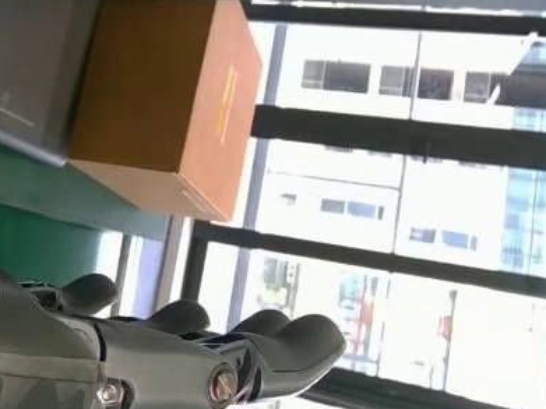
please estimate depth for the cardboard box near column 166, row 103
approximately 0.49m

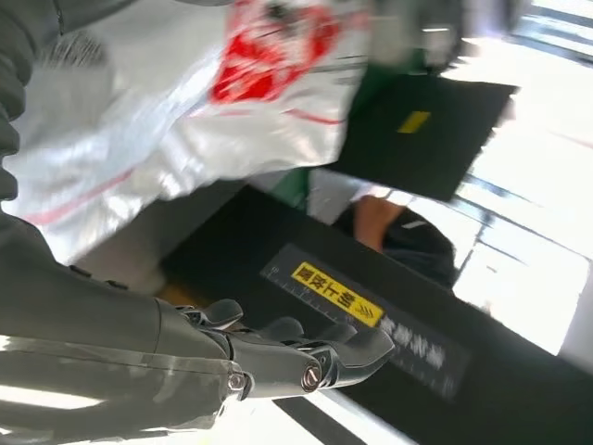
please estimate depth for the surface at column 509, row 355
approximately 0.35m

